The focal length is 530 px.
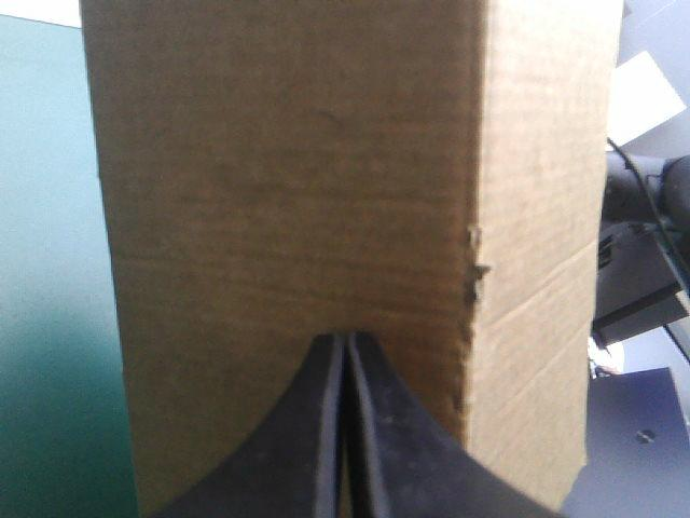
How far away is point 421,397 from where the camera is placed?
11.8cm

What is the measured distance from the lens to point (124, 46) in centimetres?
14.1

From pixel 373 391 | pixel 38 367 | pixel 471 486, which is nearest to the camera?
pixel 471 486

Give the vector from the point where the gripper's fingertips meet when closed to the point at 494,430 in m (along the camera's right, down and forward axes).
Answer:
(0.036, 0.017, 0.012)

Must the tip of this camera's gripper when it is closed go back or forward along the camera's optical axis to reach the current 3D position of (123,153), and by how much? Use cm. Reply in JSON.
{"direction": "forward", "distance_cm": 2.9}

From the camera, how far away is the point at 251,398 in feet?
0.47

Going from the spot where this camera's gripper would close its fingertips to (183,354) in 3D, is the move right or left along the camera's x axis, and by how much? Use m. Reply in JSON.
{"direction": "left", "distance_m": 0.046}

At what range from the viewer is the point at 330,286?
125 millimetres

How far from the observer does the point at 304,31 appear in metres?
0.12

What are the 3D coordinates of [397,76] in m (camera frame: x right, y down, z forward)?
(0.011, -0.032, 0.108)

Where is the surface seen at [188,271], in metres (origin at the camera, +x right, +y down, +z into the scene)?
(-0.041, 0.011, 0.146)

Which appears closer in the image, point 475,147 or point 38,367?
point 475,147

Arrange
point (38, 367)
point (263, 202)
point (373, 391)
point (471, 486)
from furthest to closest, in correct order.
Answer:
1. point (38, 367)
2. point (263, 202)
3. point (373, 391)
4. point (471, 486)

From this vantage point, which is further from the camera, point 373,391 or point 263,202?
point 263,202

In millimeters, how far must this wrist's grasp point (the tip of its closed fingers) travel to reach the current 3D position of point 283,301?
24

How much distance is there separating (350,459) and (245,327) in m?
0.05

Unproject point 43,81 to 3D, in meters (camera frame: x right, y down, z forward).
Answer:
(-0.264, -0.134, 0.479)

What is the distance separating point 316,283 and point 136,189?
0.200 feet

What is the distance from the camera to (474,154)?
0.343 feet

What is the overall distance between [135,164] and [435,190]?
0.280 ft

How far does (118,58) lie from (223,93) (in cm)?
3.6

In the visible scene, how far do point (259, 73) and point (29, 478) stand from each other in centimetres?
33.1

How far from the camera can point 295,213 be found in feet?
0.41

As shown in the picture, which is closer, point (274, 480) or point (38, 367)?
point (274, 480)

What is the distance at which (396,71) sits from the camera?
0.11m

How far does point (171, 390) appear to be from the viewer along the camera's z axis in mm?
158
